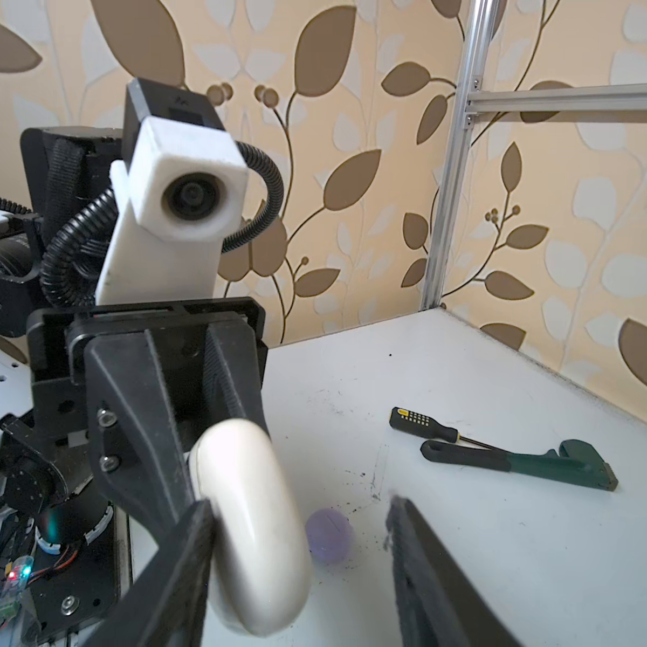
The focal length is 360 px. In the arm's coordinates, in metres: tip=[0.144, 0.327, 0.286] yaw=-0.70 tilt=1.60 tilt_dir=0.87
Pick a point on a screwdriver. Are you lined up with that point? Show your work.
Screwdriver: at (413, 423)
Going straight down, the gripper lands at: (297, 535)
Offset right in the picture: about 0.167 m
Offset up in the picture: about 0.329 m
Picture right, in the arm's axes = (cos(yaw), sin(yaw)) = (cos(-0.70), sin(-0.70)) = (0.765, -0.644)
Picture up, in the arm's axes = (-sin(yaw), cos(yaw)) = (0.644, 0.765)
Move = offset right * picture right + offset up * picture up = 0.167 * (0.765, -0.644) + 0.329 * (0.644, 0.765) = (0.340, 0.144) m
New position = tip + move = (0.144, 0.327) + (0.340, 0.144) = (0.484, 0.471) m
Length of the move = sqrt(0.340^2 + 0.144^2) = 0.369 m
Lined up (within 0.02 m)? 0.369 >= 0.02, so no
